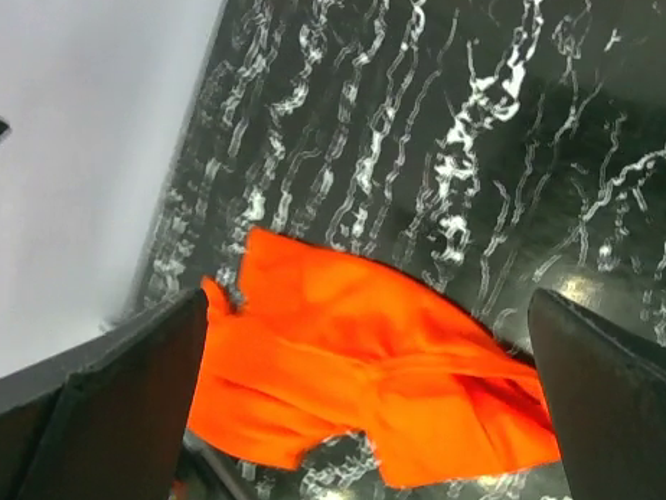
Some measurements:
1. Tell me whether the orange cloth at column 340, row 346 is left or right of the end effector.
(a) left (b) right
(a) left
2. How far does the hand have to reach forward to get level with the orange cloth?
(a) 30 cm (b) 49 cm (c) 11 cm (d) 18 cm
(d) 18 cm
